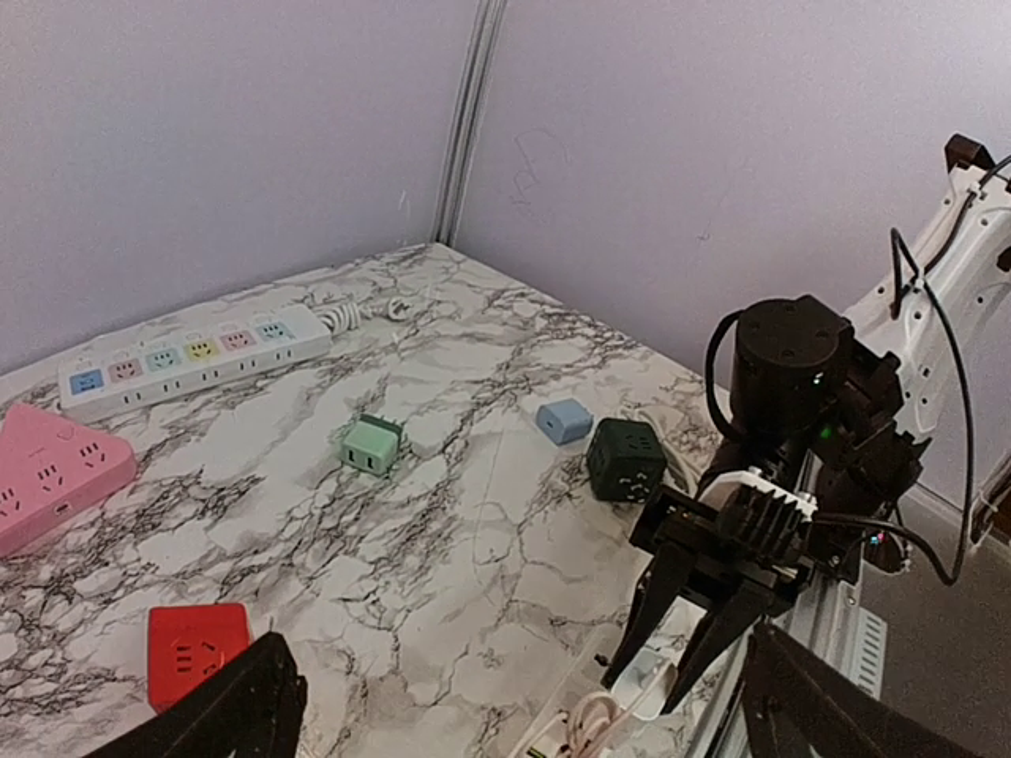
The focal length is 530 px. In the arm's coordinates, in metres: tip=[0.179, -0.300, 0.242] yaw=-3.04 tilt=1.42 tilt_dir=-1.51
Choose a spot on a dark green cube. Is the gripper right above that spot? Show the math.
Dark green cube: pixel (626, 461)
Spot straight below the gripper: below the image
Error right in the image: about 0.142 m
Error up in the image: about 0.299 m
Image right, in the arm's axes = (cos(yaw), sin(yaw)) = (cos(-3.04), sin(-3.04)) = (-0.995, -0.101)
Image up, in the arm's axes = (-sin(yaw), cos(yaw)) = (0.101, -0.995)
Move = error right * image right + error up * image up = 0.142 * (-0.995, -0.101) + 0.299 * (0.101, -0.995) = (-0.111, -0.312) m
Target = tip + move = (0.179, -0.300) + (-0.111, -0.312) = (0.068, -0.612) m
Length of the move = sqrt((-0.111)^2 + (-0.312)^2) = 0.331 m
Lined up (within 0.02 m)? 0.331 >= 0.02, so no
